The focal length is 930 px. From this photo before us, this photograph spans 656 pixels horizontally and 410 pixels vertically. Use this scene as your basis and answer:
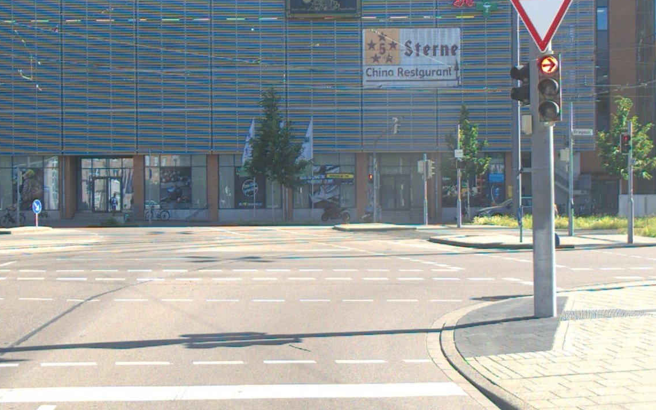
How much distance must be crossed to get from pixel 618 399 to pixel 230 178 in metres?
60.5

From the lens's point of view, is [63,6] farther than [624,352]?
Yes

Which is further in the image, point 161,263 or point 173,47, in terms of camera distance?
point 173,47

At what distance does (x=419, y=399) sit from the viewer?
7.31m

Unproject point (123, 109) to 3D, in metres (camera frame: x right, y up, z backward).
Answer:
(-14.70, 6.57, -65.77)

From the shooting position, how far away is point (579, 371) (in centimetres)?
820

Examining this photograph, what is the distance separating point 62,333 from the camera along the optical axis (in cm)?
1024

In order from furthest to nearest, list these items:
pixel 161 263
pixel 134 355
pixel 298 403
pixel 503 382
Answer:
pixel 161 263
pixel 134 355
pixel 503 382
pixel 298 403

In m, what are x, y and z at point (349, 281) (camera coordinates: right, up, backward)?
(0.38, -1.31, -16.91)

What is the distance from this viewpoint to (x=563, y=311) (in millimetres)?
12390

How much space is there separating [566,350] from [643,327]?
1850 millimetres

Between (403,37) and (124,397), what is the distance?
61204 mm

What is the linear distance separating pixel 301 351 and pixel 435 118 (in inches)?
2298

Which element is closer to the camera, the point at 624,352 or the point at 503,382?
the point at 503,382

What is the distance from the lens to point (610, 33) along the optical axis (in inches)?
2890

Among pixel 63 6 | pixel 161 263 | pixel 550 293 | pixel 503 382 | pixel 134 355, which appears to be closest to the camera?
pixel 503 382

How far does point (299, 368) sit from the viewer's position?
846 centimetres

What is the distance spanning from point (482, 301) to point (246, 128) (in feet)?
173

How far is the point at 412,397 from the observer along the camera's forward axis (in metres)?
7.44

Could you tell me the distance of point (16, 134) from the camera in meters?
65.2

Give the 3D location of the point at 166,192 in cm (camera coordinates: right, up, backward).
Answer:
(-1165, 83, -6635)

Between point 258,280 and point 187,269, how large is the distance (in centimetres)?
267

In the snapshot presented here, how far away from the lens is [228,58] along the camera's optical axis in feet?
216
